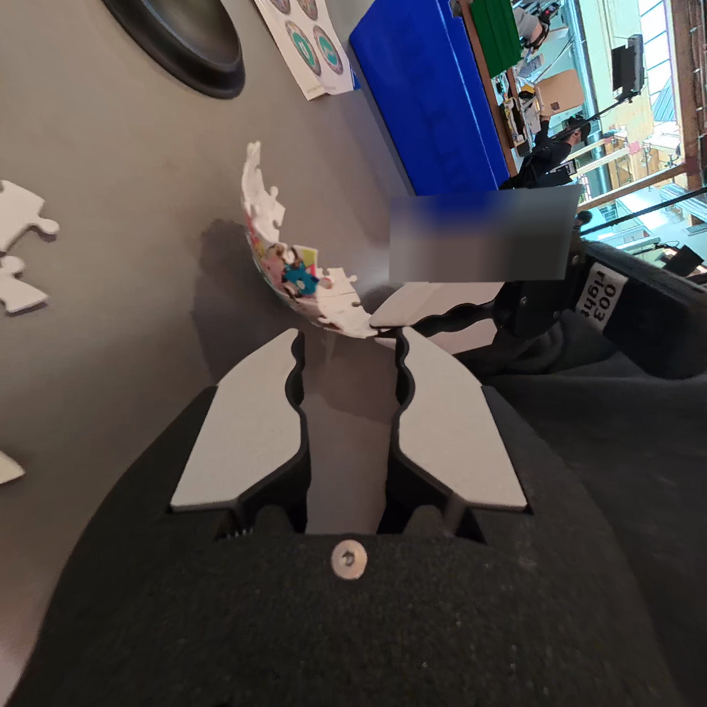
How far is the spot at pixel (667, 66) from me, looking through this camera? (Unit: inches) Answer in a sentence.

From the lens, the spot at pixel (667, 66) is about 173.1 in away.

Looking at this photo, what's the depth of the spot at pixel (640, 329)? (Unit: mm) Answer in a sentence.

The estimated depth of the spot at pixel (640, 329) from the camera is 161 mm.

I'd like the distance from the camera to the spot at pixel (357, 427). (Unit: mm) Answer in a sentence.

The distance from the camera to the spot at pixel (357, 427) is 240 mm.

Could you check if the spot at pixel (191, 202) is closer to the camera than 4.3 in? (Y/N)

N.

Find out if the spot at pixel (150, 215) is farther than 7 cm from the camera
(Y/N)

Y.

